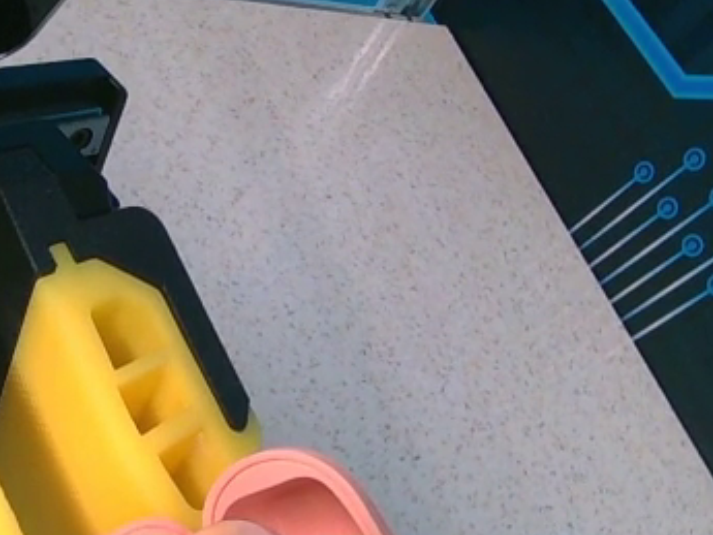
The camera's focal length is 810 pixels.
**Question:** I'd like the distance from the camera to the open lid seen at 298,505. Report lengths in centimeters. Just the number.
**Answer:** 10.3

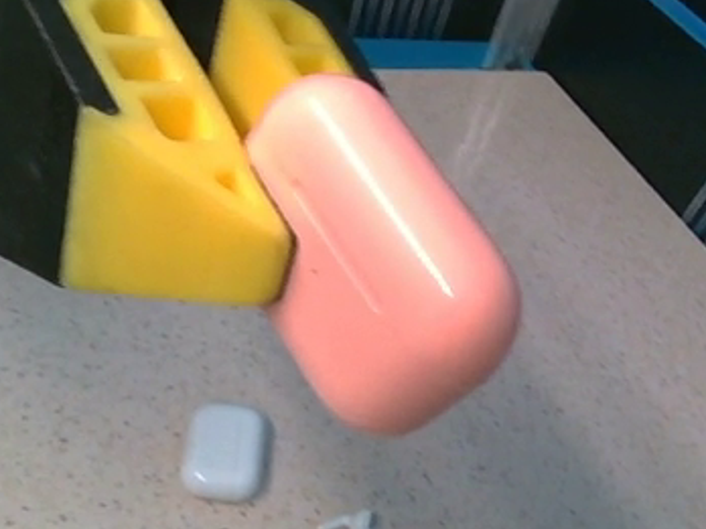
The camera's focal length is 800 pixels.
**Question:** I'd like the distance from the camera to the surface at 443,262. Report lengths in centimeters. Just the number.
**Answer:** 11.9

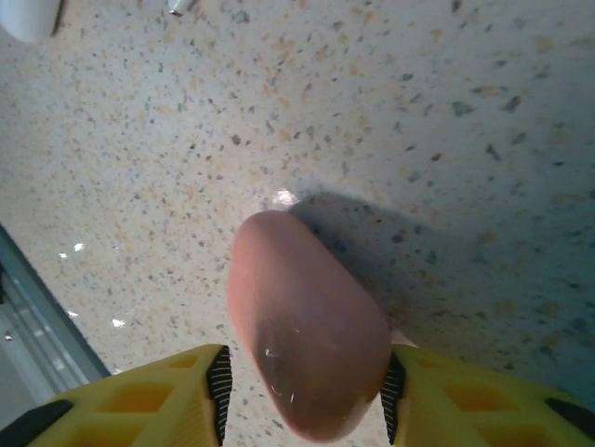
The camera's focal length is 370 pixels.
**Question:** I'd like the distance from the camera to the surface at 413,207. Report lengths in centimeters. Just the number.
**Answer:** 9.2

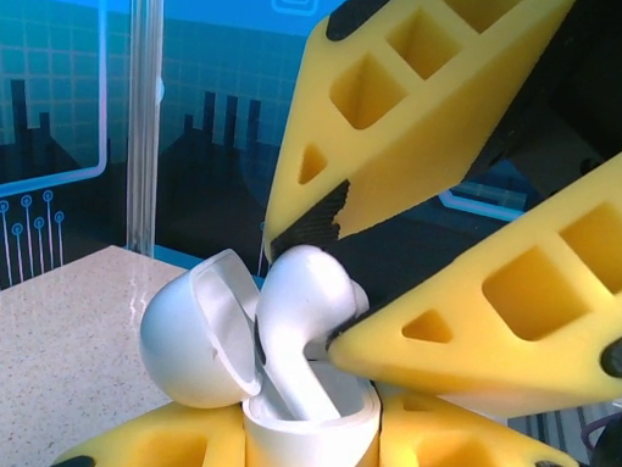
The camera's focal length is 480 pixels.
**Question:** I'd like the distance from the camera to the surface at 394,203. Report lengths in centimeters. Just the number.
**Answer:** 9.6

